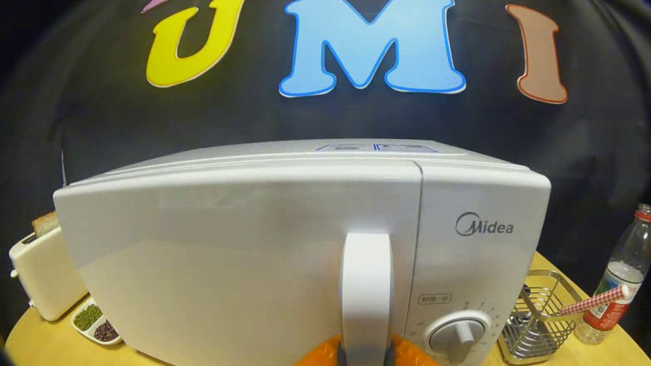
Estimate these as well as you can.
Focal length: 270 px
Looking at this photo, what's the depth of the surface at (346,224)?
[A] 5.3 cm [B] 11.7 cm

[B] 11.7 cm

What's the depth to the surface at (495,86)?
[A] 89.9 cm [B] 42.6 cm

[B] 42.6 cm

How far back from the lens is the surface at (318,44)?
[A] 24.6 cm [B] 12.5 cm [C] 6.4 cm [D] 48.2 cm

[D] 48.2 cm

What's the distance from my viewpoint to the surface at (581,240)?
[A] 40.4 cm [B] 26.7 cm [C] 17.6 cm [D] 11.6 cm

[A] 40.4 cm

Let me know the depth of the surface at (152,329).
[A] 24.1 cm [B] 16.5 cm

[B] 16.5 cm

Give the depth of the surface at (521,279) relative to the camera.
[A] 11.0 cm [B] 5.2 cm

[A] 11.0 cm

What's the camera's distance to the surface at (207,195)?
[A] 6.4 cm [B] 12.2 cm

[B] 12.2 cm

